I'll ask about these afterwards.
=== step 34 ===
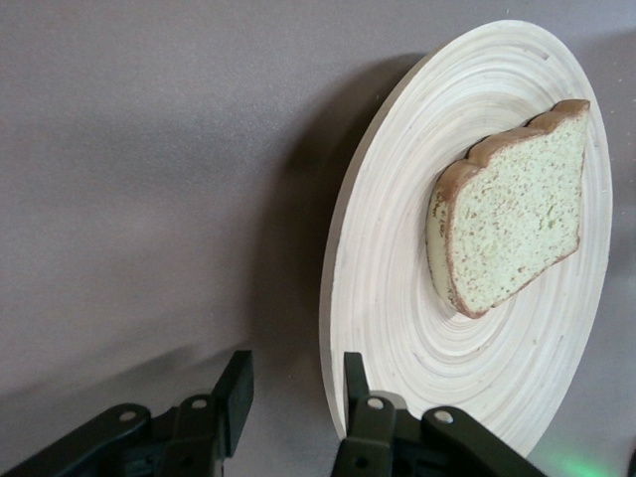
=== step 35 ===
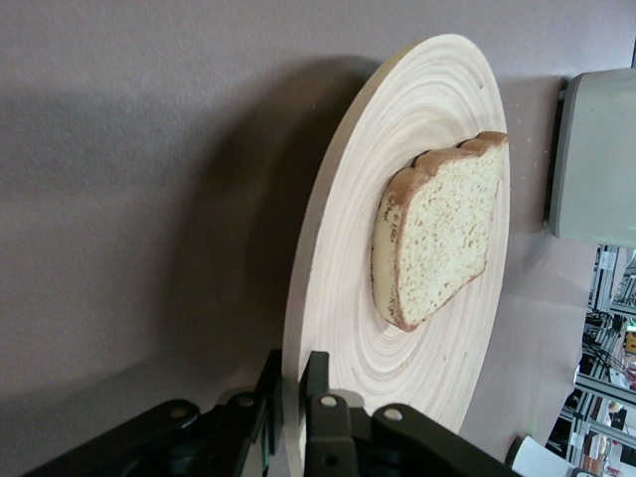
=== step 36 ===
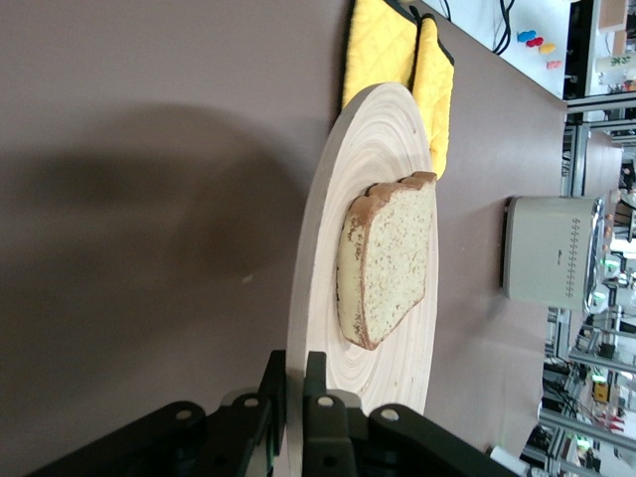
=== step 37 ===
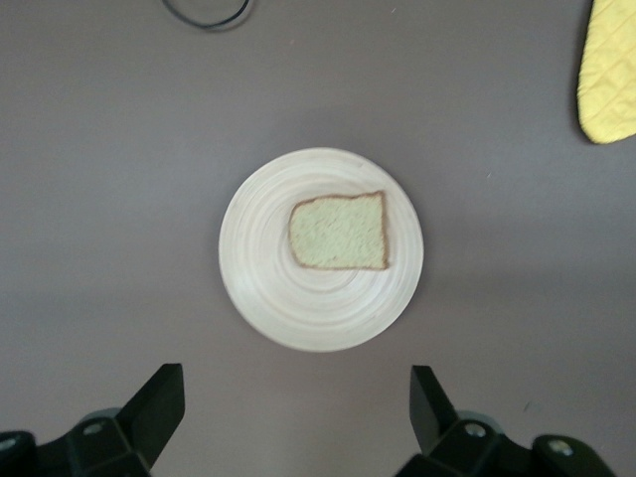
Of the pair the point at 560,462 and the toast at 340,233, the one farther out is the toast at 340,233.
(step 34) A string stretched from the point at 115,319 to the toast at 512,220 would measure 23.2 centimeters.
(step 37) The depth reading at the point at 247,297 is 59.7 centimeters.
